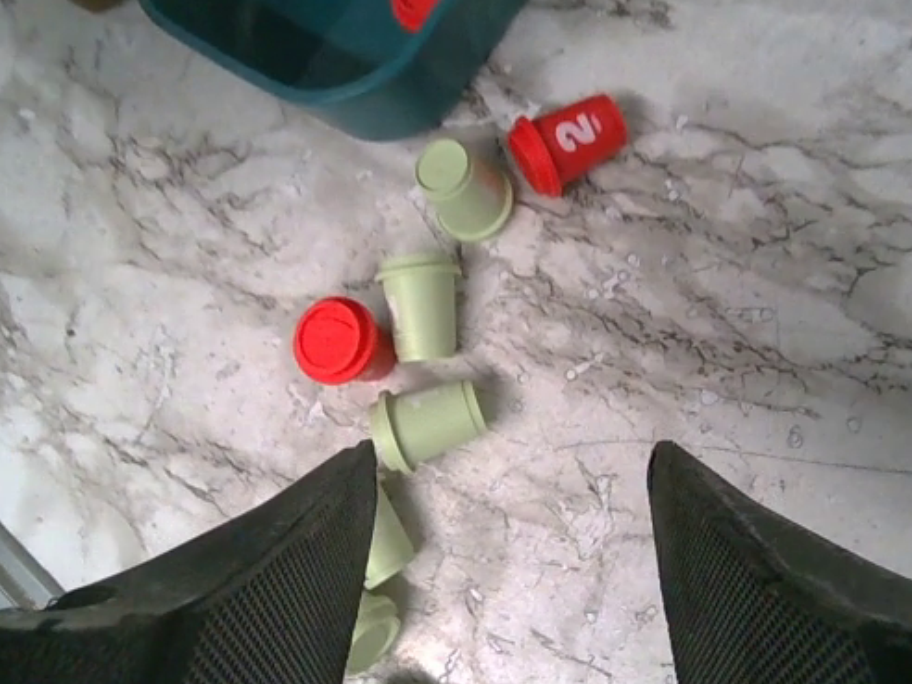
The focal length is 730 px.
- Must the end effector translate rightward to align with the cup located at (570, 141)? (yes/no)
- Yes
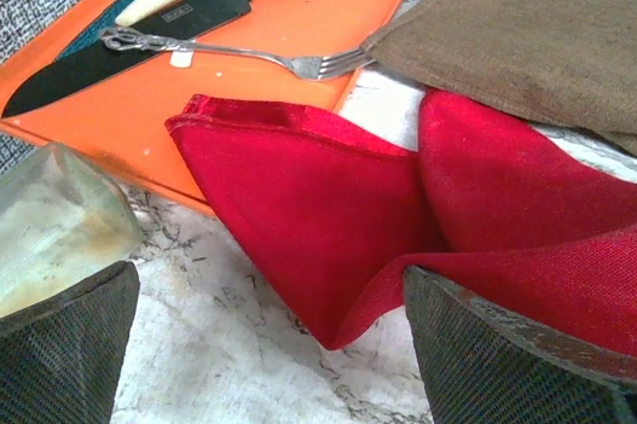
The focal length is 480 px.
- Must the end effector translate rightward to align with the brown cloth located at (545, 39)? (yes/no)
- Yes
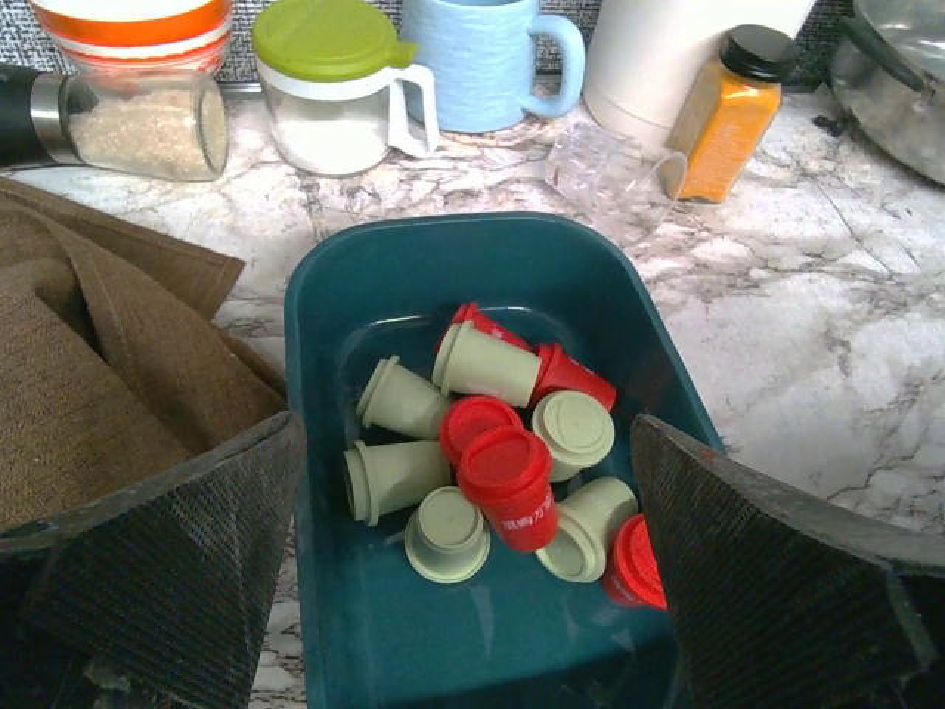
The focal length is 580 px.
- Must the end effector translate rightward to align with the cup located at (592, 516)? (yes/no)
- Yes
